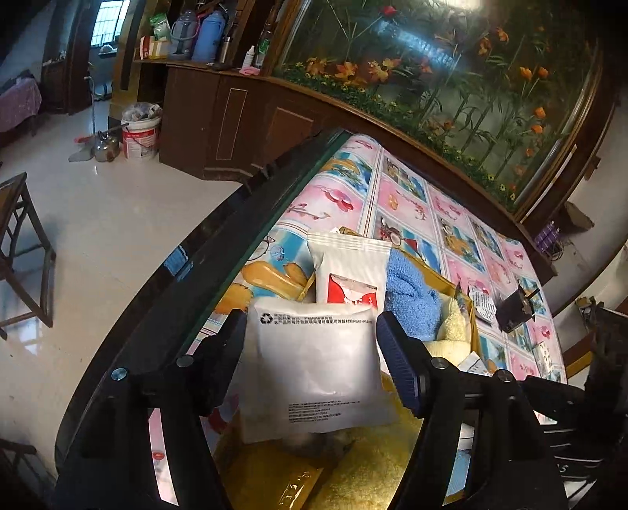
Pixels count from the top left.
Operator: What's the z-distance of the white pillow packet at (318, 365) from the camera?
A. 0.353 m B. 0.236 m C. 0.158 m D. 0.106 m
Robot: D. 0.106 m
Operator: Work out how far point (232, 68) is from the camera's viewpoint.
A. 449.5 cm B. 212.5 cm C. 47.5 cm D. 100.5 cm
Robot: D. 100.5 cm
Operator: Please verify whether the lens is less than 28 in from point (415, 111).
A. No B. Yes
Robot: A. No
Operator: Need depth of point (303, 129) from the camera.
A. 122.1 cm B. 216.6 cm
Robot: A. 122.1 cm
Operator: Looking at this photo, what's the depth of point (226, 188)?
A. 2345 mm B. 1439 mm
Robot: B. 1439 mm
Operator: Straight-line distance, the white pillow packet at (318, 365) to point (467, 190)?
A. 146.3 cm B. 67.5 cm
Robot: A. 146.3 cm
